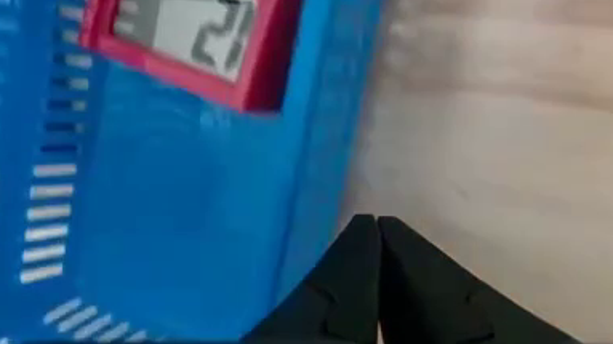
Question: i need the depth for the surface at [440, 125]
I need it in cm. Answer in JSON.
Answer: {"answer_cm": 13.6}

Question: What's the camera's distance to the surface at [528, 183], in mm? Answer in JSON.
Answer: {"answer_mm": 128}

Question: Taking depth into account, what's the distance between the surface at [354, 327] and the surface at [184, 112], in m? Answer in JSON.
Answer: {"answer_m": 0.114}

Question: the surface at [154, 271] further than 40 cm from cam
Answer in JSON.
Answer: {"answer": false}

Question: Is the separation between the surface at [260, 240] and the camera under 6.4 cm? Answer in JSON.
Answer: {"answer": false}

